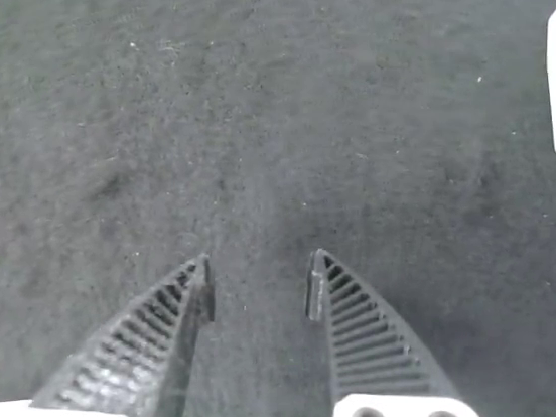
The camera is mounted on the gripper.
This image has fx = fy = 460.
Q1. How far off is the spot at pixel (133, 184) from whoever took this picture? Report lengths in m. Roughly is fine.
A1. 0.16 metres.

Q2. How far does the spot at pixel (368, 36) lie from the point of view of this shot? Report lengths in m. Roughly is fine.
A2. 0.16 metres.

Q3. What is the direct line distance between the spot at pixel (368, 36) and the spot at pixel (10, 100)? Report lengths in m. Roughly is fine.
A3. 0.14 metres.

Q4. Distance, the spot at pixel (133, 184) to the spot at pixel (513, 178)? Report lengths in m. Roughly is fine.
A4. 0.13 metres.

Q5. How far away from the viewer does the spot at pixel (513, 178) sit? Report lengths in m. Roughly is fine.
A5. 0.14 metres.

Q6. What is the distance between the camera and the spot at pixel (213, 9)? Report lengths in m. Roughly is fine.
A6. 0.17 metres.

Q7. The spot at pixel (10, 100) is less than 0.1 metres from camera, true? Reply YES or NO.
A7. NO.

